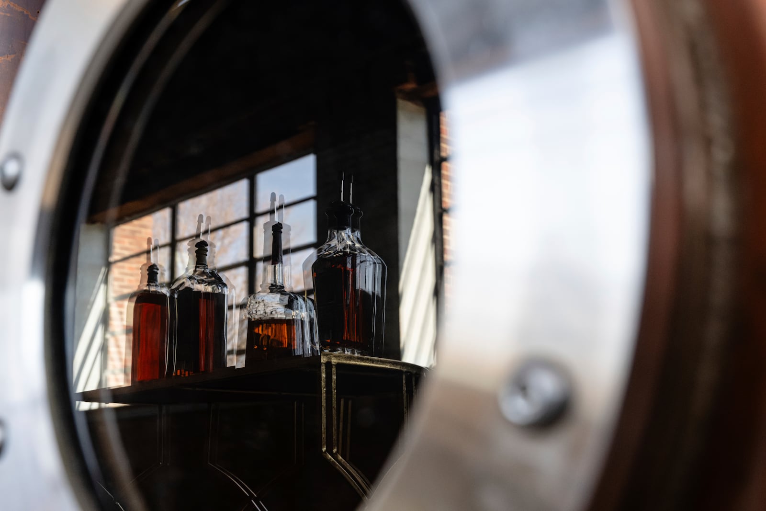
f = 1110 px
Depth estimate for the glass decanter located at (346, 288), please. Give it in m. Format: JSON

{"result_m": 1.84}

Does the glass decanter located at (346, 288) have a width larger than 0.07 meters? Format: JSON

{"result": true}

